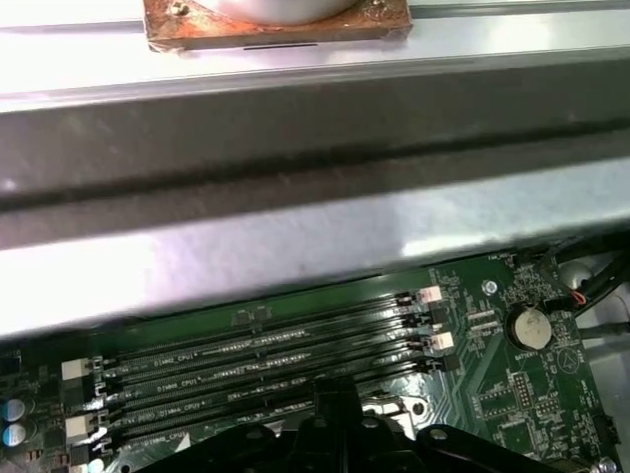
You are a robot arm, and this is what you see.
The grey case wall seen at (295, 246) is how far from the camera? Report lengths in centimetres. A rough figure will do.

Close to 4 centimetres.

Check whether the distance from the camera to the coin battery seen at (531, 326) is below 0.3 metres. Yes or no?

Yes

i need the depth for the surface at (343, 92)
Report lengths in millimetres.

It's 38 millimetres away.

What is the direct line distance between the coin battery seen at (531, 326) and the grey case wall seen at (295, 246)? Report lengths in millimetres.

roughly 196 millimetres

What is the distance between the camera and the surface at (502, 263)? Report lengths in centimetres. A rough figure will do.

Somewhere near 20 centimetres.

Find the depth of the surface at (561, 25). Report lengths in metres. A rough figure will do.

Its depth is about 0.27 metres.

